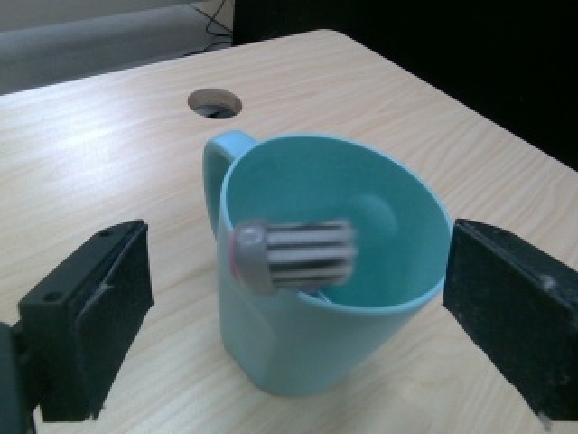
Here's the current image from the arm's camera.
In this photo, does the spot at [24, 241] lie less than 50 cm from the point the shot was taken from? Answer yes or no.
yes
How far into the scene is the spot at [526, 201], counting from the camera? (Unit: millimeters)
349
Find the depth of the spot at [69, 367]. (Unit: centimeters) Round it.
6
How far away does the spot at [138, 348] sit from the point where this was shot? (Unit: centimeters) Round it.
19
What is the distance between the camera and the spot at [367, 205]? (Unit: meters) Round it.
0.19
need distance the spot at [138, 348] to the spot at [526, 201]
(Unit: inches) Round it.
13
